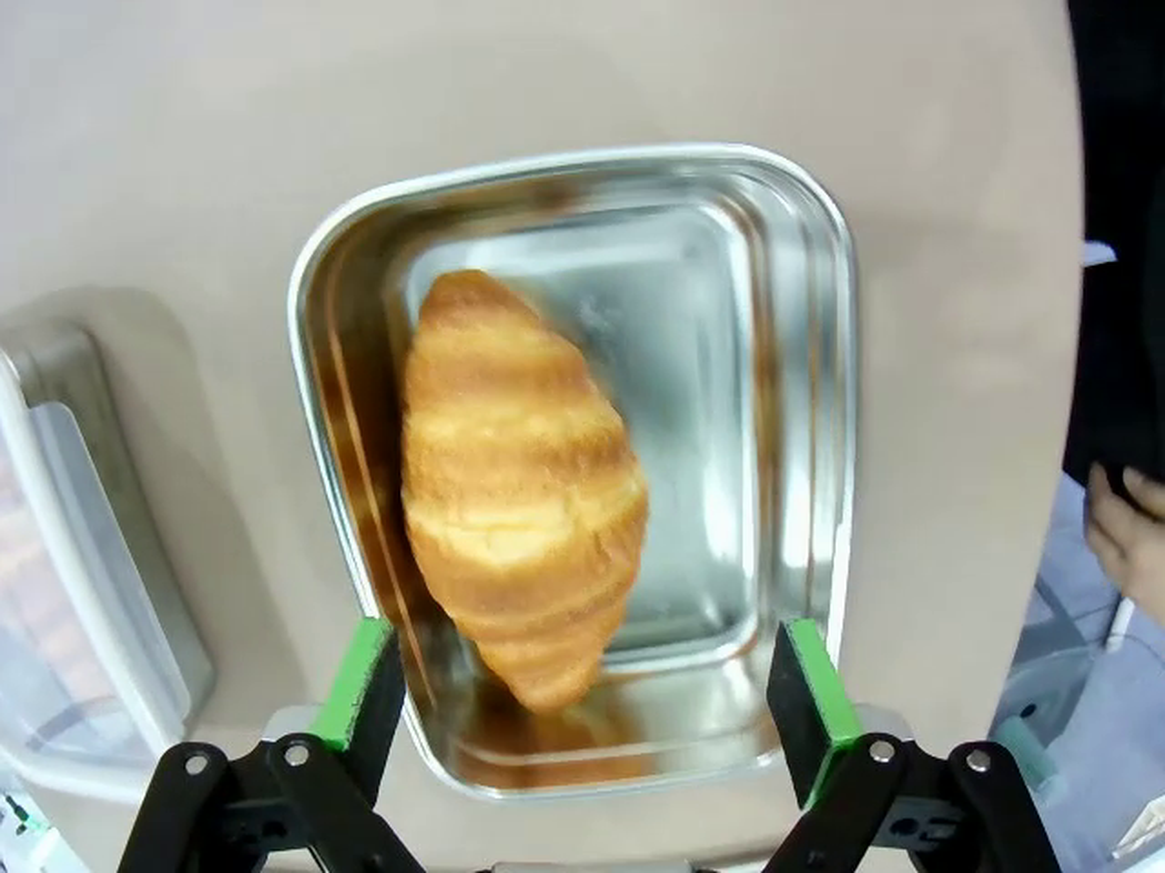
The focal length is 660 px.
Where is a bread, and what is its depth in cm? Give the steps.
Pixel: (523, 579)
Opposite edges: (403, 492), (647, 492)
Apparent size = 647 - 403 = 244 px
Physical size ≈ 6.7 cm
Depth = focal length × physical size / apparent size = 660 × 6.7 / 244 = 18.1 cm
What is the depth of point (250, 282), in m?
0.185
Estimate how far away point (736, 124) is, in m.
0.172
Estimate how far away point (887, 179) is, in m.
0.178
